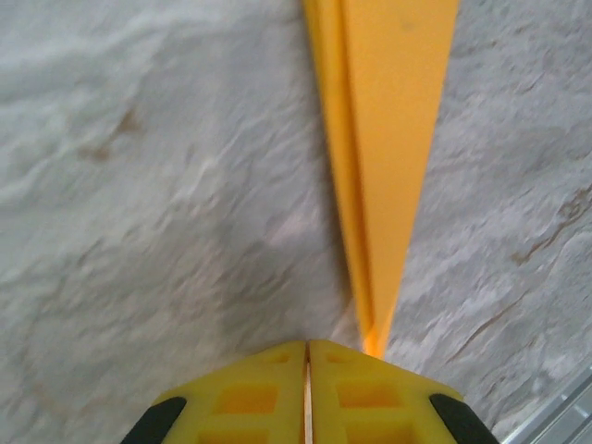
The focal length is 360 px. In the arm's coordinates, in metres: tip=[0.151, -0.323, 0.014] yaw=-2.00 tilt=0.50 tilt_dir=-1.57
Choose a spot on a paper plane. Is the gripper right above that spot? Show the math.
Paper plane: at (392, 139)
Going straight down, the gripper lands at: (303, 356)
Gap right in the picture ≈ 0.020 m
Gap up in the picture ≈ 0.055 m
Picture right, in the arm's axes = (cos(yaw), sin(yaw)) = (cos(-2.00), sin(-2.00)) = (-0.416, -0.909)
Picture up, in the arm's axes = (-sin(yaw), cos(yaw)) = (0.909, -0.416)
Move = gap right * picture right + gap up * picture up = 0.020 * (-0.416, -0.909) + 0.055 * (0.909, -0.416) = (0.042, -0.041) m
Goal = tip + move = (0.151, -0.323) + (0.042, -0.041) = (0.193, -0.364) m
Length of the move = sqrt(0.042^2 + (-0.041)^2) = 0.059 m
Lined up (within 0.02 m)? 0.059 >= 0.02, so no
